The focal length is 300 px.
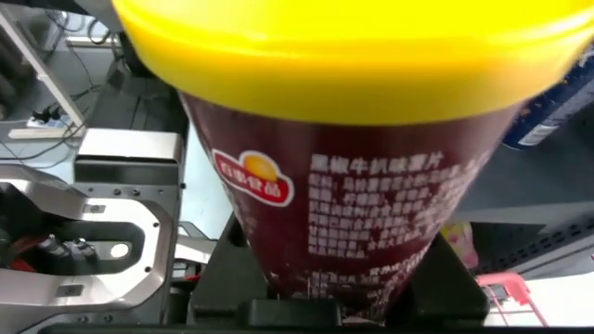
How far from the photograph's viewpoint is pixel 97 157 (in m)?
0.434

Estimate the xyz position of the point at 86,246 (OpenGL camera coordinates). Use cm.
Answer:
(-25.6, -9.9, -37.0)

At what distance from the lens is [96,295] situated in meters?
0.336

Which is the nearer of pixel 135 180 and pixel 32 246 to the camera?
pixel 32 246

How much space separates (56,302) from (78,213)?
0.102 m

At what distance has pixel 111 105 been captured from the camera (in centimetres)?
49.2

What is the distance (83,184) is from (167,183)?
117mm

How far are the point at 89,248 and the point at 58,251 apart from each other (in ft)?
0.101

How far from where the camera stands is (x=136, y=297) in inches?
13.42

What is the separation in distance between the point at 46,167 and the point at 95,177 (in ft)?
3.890

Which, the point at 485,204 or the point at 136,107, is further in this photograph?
the point at 136,107

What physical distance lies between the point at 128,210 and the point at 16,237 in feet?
0.379

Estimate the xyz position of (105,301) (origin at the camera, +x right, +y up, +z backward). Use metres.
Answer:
(-0.210, -0.151, -0.334)

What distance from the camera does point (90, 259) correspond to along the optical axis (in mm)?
366

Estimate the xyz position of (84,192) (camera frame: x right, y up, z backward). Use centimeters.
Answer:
(-29.8, -3.8, -42.8)

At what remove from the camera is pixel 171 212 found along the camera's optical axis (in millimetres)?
419

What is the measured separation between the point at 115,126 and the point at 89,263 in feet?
0.687

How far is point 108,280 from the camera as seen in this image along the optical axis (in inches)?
13.72

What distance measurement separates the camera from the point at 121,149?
443 millimetres

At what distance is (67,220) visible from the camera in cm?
36.2
